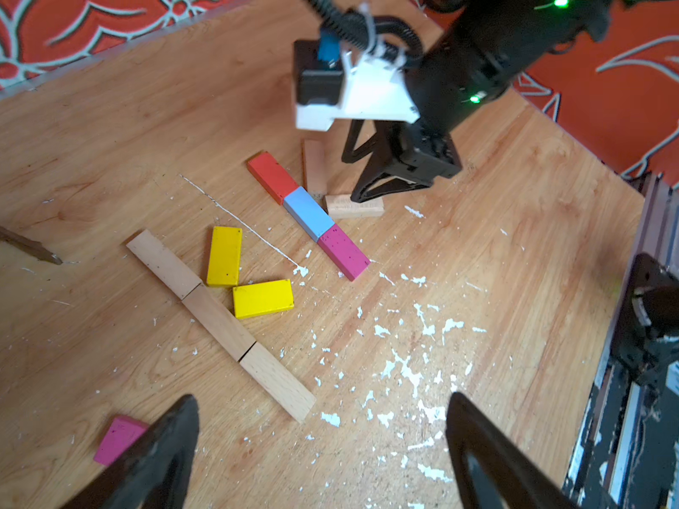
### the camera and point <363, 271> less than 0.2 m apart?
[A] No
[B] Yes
A

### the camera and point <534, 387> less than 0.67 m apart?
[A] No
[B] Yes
B

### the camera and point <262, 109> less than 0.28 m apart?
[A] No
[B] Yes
A

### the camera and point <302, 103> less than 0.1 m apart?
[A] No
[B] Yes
A

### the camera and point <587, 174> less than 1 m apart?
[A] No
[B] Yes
B

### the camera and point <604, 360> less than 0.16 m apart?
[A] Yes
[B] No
B

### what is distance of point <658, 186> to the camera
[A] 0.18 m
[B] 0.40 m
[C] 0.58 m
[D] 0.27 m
C

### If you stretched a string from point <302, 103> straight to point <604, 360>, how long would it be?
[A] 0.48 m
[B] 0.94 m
A

